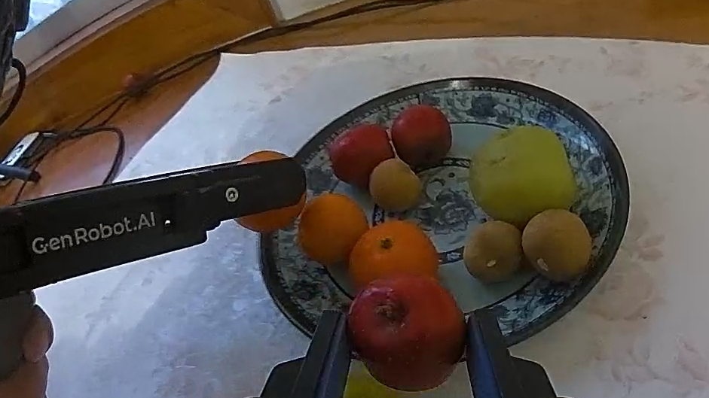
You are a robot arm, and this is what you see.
- If the gripper always grabs whichever remaining object is closest to the camera, would it grab the red apple @ column 403, row 322 later than the kiwi @ column 558, row 244?
A) yes B) no
- B)
- Viewed in portrait after a clockwise quarter-turn, does the green pear @ column 521, row 176 lie toward the bottom or top?
A) top B) bottom
- B)
- Using only one horizontal arrow key, which one, right or left, walks a crosshair from the red apple @ column 403, row 322 onto the green pear @ column 521, row 176?
A) right B) left
- A)
- Which side, right or left, should the arm veer to avoid clipping the plate @ column 478, row 107?
A) right B) left
- B)
- To widen the gap between the red apple @ column 403, row 322 and the kiwi @ column 558, row 244, which way in the picture should the red apple @ column 403, row 322 be slid, right or left?
A) left B) right
- A)
